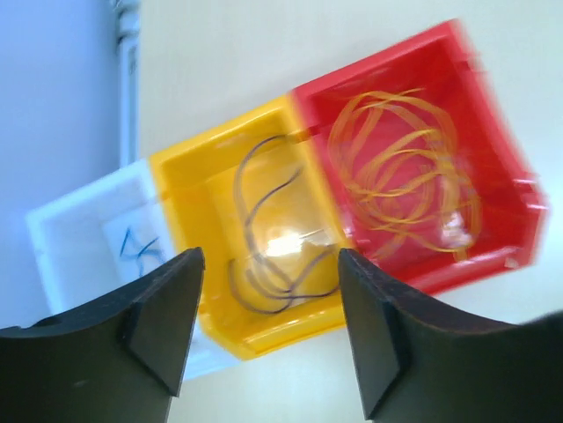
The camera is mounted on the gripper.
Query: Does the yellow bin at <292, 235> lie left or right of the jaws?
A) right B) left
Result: A
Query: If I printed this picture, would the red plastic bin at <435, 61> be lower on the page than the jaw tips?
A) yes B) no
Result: B
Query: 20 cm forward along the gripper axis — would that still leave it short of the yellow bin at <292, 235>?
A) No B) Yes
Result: A
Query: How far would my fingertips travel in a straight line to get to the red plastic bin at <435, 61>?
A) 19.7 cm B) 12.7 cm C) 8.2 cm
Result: A
